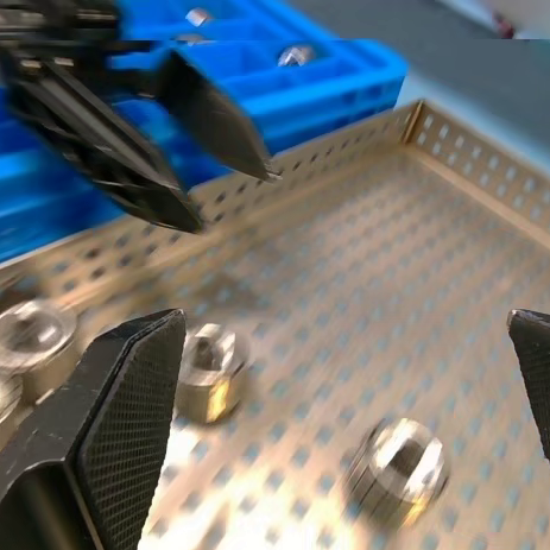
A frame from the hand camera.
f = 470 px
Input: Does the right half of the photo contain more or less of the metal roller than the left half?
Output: more
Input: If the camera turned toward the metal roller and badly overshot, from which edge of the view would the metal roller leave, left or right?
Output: left
